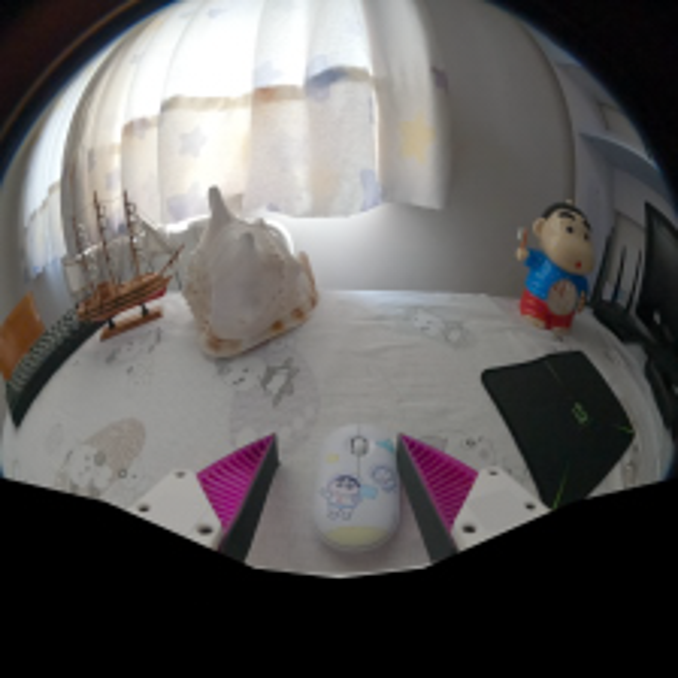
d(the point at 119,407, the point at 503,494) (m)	0.344
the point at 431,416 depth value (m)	0.231
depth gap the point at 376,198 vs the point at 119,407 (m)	0.293
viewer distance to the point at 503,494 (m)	0.075
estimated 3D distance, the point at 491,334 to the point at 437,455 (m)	0.282
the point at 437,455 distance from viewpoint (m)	0.122
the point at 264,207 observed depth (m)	0.513
